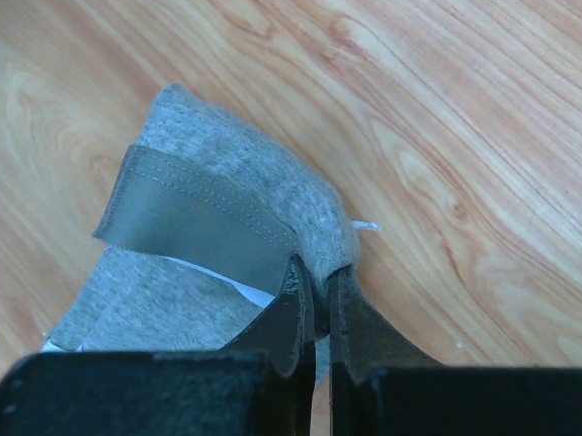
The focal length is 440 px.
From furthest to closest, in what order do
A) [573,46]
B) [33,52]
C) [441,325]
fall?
[33,52] → [441,325] → [573,46]

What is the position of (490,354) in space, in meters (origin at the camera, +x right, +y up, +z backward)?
(0.069, -0.047, -0.146)

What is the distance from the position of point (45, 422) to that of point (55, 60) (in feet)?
0.671

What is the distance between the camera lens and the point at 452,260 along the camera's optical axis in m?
0.146

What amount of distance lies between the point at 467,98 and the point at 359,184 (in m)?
0.046

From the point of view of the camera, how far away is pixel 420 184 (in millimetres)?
146

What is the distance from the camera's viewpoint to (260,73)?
163 mm

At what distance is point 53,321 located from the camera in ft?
0.736

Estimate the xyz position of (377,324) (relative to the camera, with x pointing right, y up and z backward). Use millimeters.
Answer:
(18, -22, -91)

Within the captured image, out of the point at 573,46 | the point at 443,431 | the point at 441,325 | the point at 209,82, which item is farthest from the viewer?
the point at 209,82

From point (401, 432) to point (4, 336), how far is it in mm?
264

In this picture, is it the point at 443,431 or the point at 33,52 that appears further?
the point at 33,52

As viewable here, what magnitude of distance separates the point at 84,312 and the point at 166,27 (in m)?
0.119

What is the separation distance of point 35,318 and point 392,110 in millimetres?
201

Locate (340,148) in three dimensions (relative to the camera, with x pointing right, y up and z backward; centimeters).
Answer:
(1.8, 2.5, -15.5)

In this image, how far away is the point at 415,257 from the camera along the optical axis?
0.151 m

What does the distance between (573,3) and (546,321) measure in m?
0.099

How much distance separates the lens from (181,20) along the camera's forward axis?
0.172 m

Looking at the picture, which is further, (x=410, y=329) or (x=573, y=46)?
(x=410, y=329)

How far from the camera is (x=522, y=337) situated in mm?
141

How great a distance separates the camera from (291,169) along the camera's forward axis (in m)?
0.142

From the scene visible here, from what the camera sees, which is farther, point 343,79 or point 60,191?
point 60,191

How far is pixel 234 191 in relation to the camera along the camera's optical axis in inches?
5.70
